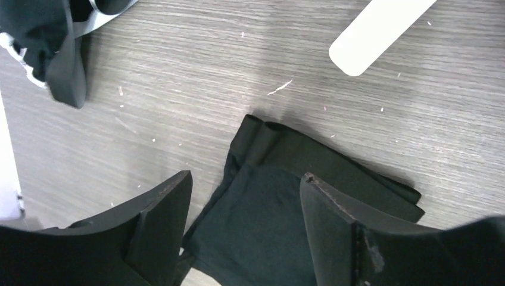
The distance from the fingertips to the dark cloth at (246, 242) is 15.3 centimeters.
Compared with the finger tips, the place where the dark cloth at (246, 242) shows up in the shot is lower.
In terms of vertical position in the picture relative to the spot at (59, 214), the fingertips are further up.
